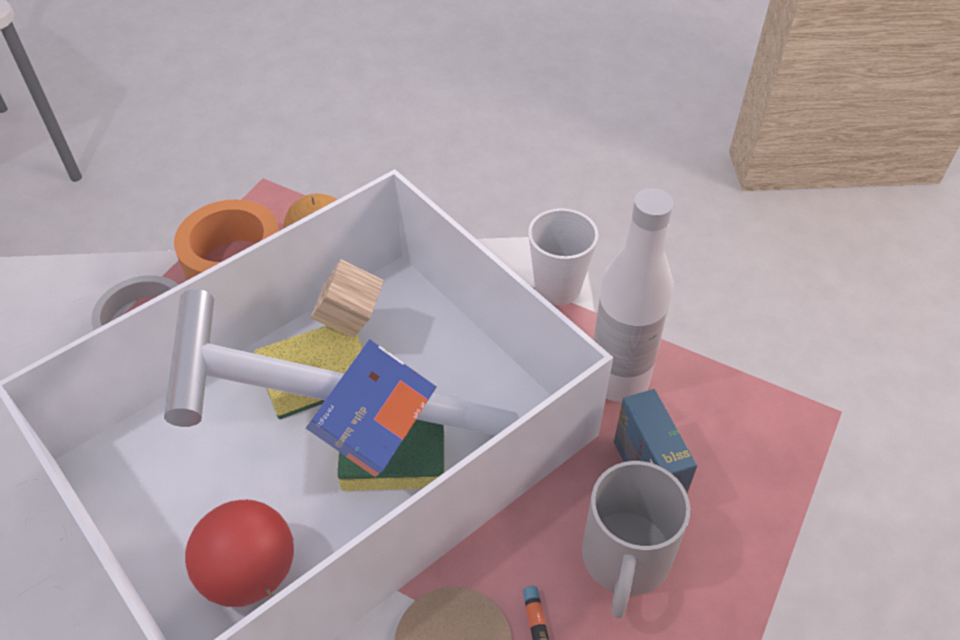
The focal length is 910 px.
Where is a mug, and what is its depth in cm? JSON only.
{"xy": [635, 519], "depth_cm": 78.0}
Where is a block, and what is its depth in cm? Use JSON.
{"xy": [347, 299], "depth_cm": 82.3}
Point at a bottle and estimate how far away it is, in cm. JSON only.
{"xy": [636, 297], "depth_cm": 75.0}
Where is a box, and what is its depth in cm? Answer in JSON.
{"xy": [653, 437], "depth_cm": 75.1}
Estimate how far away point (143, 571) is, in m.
0.753
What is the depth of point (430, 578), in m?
0.751
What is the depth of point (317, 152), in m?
2.295
